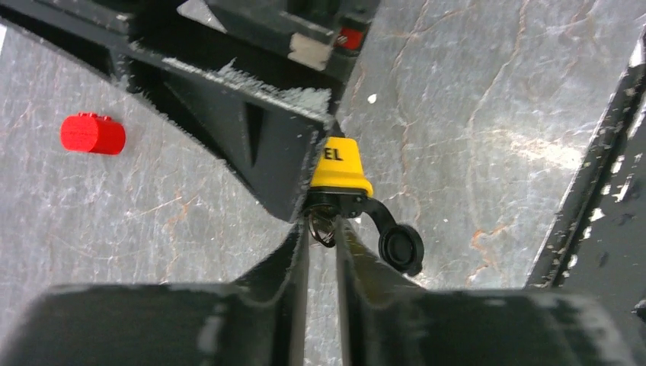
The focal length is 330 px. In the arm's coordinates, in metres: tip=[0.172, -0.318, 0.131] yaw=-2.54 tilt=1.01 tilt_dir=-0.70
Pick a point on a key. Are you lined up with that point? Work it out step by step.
Key: pixel (324, 228)
Spot straight below the gripper: (324, 224)
Gap right in the image ≈ -0.001 m
Gap up in the image ≈ -0.002 m
Image right, in the arm's axes = (cos(yaw), sin(yaw)) = (cos(-2.54), sin(-2.54)) = (-0.824, -0.566)
Image up, in the arm's axes = (-sin(yaw), cos(yaw)) = (0.566, -0.824)
Move = gap right × image right + gap up × image up = -0.001 × (-0.824, -0.566) + (-0.002) × (0.566, -0.824) = (0.000, 0.002) m
New position = tip + move = (0.172, -0.318) + (0.000, 0.002) = (0.172, -0.316) m
Length of the move = √(0.000² + 0.002²) = 0.002 m
Lined up (within 0.02 m)? 0.002 < 0.02, so yes
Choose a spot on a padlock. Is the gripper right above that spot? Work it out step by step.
Padlock: pixel (340, 164)
Spot straight below the gripper: (324, 224)
Gap right in the image ≈ 0.004 m
Gap up in the image ≈ 0.029 m
Image right, in the arm's axes = (cos(yaw), sin(yaw)) = (cos(-2.54), sin(-2.54)) = (-0.824, -0.566)
Image up, in the arm's axes = (-sin(yaw), cos(yaw)) = (0.566, -0.824)
Move = gap right × image right + gap up × image up = 0.004 × (-0.824, -0.566) + 0.029 × (0.566, -0.824) = (0.013, -0.026) m
New position = tip + move = (0.172, -0.318) + (0.013, -0.026) = (0.185, -0.344) m
Length of the move = √(0.013² + (-0.026)²) = 0.029 m
Lined up (within 0.02 m)? 0.029 ≥ 0.02, so no
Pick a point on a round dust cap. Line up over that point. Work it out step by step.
Round dust cap: pixel (401, 248)
Spot straight below the gripper: (324, 224)
Gap right in the image ≈ 0.033 m
Gap up in the image ≈ -0.010 m
Image right, in the arm's axes = (cos(yaw), sin(yaw)) = (cos(-2.54), sin(-2.54)) = (-0.824, -0.566)
Image up, in the arm's axes = (-sin(yaw), cos(yaw)) = (0.566, -0.824)
Move = gap right × image right + gap up × image up = 0.033 × (-0.824, -0.566) + (-0.010) × (0.566, -0.824) = (-0.033, -0.010) m
New position = tip + move = (0.172, -0.318) + (-0.033, -0.010) = (0.139, -0.328) m
Length of the move = √((-0.033)² + (-0.010)²) = 0.034 m
Lined up before moving (within 0.02 m)? 0.034 ≥ 0.02, so no
